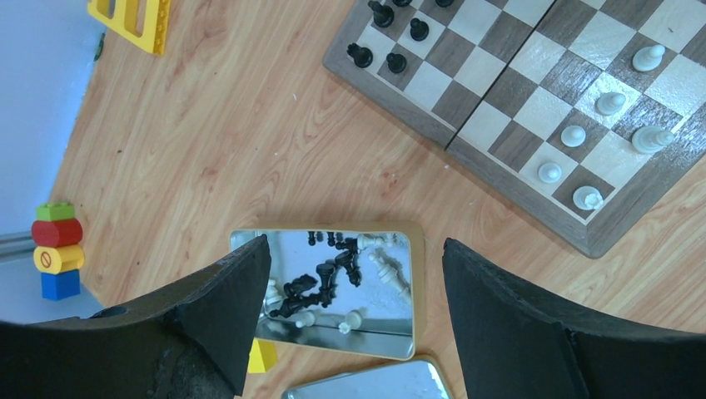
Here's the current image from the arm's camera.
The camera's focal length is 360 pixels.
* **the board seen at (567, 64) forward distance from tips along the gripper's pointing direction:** 16.6 cm.
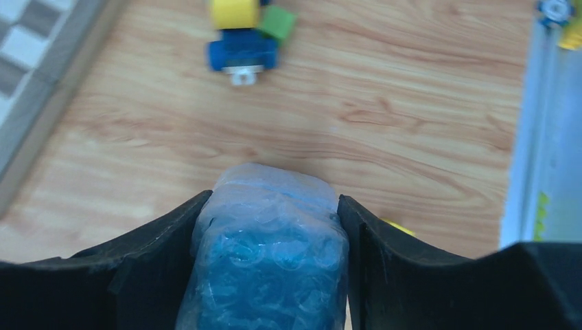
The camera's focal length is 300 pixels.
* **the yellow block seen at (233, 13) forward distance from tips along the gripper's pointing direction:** 13.4 cm.
